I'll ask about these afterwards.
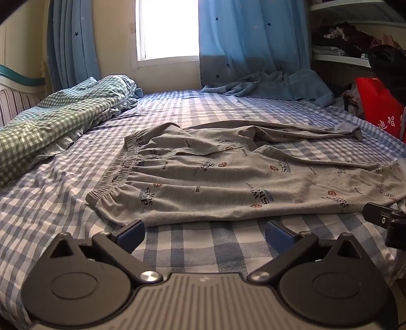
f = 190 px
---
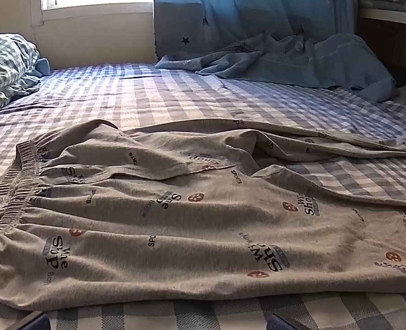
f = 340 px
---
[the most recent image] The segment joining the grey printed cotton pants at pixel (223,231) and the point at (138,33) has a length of 1288 mm.
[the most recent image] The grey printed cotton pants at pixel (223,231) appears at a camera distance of 295 mm.
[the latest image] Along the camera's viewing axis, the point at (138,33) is 1379 mm out.
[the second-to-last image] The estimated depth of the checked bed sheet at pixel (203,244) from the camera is 202 mm.
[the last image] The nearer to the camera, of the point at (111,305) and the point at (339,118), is the point at (111,305).
